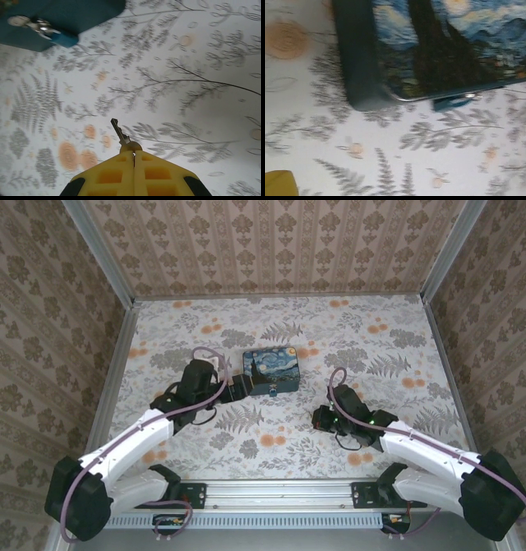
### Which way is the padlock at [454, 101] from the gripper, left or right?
Aligning the TCP with the padlock at [454, 101] requires a shift to the right.

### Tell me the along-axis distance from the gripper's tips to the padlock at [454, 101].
Measured along the approach axis, the fingertips are short of the padlock at [454, 101] by 134mm.

